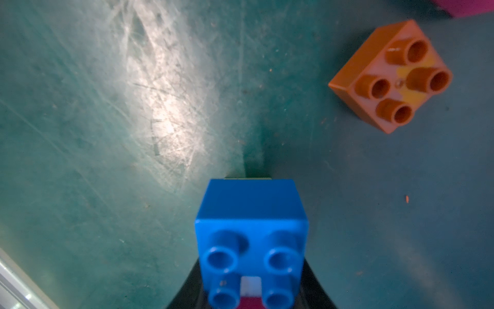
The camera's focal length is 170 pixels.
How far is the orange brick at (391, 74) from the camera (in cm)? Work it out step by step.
True span ≈ 3.6 cm
Edge pixels: (362, 44), (421, 105)
Apparent span = √((421 − 362)² + (105 − 44)²) = 85 px
Depth = focal length × true span / apparent span = 170 × 3.6 / 85 = 7.2 cm
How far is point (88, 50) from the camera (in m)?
0.08
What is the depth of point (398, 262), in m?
0.15
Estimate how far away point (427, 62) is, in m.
0.07
